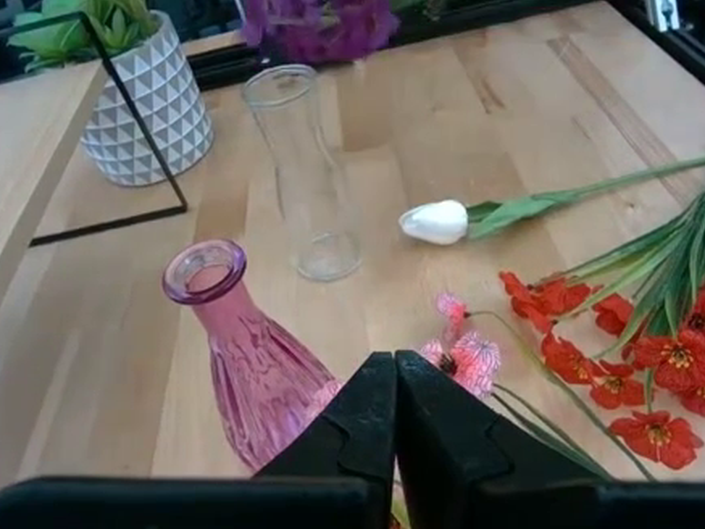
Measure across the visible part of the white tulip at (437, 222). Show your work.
Real size ≈ 4.9 cm
Edges: (399, 222), (467, 222)
Size in pixels = 467 − 399 = 68 px
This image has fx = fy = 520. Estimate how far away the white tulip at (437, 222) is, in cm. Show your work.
Distance from the camera = focal length × real size ÷ size in pixels = 520 × 4.9 ÷ 68 = 37.5 cm
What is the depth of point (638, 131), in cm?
44.5
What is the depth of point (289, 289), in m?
0.403
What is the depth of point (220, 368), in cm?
24.5
